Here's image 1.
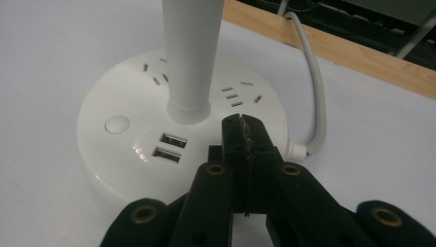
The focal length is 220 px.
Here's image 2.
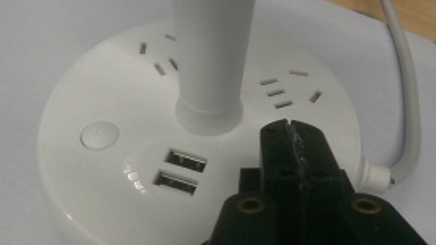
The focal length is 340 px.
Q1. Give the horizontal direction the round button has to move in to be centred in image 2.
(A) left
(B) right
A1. (B)

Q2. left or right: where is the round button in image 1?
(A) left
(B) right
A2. (A)

